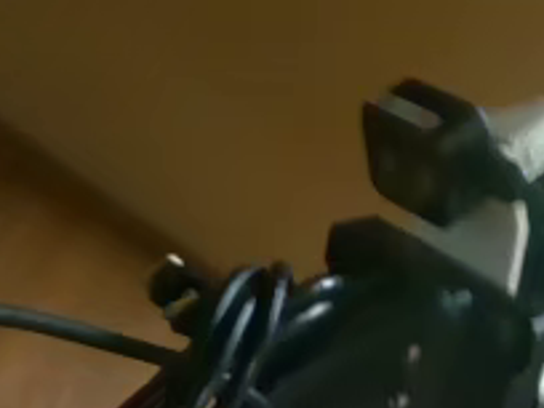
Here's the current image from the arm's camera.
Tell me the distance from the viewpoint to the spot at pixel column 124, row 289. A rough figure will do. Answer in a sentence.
Its depth is about 868 millimeters.
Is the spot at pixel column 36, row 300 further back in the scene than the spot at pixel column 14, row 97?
no
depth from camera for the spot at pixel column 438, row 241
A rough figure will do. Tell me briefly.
Roughly 322 millimeters.
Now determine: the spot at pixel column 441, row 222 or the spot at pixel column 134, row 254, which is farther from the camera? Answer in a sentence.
The spot at pixel column 134, row 254 sits farther back.
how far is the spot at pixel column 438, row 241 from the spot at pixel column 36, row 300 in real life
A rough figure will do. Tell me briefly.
518 millimeters
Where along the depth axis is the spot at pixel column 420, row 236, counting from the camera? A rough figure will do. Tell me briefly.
Looks like 331 millimeters.
